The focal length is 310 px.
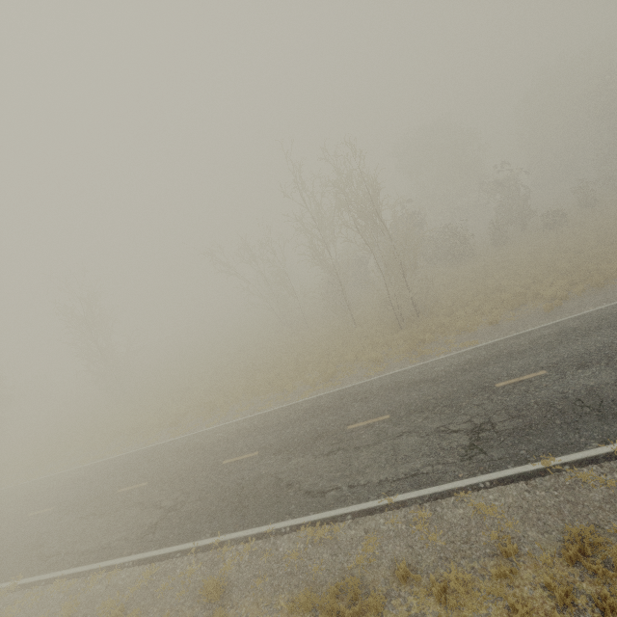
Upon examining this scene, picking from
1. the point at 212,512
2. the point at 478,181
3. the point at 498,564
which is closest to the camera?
the point at 498,564

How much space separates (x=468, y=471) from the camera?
8773 millimetres

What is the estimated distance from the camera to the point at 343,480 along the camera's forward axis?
400 inches

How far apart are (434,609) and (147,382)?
3406 cm

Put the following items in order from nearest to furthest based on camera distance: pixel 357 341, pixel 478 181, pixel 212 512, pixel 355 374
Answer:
pixel 212 512 < pixel 355 374 < pixel 357 341 < pixel 478 181

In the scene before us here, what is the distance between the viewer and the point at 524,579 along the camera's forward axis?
6230 millimetres

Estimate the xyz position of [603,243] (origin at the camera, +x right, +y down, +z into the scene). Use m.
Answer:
(20.38, -4.50, 21.34)

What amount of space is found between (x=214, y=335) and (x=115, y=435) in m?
25.4

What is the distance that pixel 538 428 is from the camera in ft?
30.1

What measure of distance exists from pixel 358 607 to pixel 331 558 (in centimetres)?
154

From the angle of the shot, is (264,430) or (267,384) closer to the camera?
(264,430)

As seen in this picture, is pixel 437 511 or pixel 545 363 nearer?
pixel 437 511

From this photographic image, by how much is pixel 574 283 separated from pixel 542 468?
558 inches

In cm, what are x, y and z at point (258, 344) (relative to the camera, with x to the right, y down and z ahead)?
(-493, 359, 3062)

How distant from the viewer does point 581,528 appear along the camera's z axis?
20.2ft

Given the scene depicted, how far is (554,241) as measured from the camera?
25.7 meters

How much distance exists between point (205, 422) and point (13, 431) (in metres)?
34.7

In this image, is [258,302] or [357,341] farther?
[258,302]

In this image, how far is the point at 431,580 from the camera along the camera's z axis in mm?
6711

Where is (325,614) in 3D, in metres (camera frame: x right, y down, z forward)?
(0.37, 6.79, 6.84)

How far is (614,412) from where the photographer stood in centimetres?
871
